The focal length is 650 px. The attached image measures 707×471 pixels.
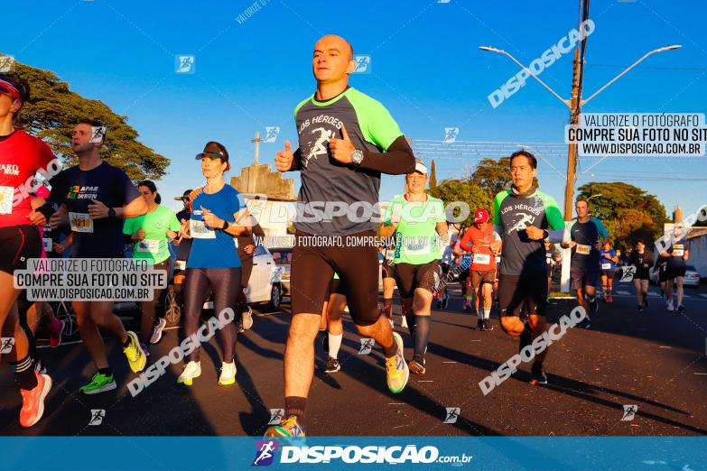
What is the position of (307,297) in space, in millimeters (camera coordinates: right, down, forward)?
(-257, 345, 3615)

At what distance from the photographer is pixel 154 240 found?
836 centimetres

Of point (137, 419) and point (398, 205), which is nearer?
point (137, 419)

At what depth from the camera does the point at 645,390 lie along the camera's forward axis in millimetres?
5853

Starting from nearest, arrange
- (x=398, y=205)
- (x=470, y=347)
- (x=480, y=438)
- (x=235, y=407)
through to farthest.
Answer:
(x=480, y=438)
(x=235, y=407)
(x=398, y=205)
(x=470, y=347)

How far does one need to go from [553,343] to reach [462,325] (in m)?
2.76

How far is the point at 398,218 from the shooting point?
7091 millimetres

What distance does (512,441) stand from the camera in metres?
4.06

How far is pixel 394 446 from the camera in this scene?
3903 mm

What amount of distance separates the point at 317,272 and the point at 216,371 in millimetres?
3513

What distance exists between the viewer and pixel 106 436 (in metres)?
4.14

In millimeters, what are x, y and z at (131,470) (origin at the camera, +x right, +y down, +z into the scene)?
(-1180, 1250, 3463)

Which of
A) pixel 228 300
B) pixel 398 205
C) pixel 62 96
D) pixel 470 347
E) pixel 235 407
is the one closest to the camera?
pixel 235 407

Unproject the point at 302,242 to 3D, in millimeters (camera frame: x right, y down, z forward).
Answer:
(-295, 39, 3778)

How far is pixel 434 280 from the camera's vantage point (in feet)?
22.3

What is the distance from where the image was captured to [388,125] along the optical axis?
375 cm

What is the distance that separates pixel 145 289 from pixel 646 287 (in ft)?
44.0

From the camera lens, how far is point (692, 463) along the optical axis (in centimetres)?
365

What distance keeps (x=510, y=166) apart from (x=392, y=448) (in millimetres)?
3544

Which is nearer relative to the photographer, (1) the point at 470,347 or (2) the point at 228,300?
(2) the point at 228,300

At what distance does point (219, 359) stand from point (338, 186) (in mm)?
4488

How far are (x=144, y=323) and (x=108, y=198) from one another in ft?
10.3

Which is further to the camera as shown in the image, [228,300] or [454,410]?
[228,300]
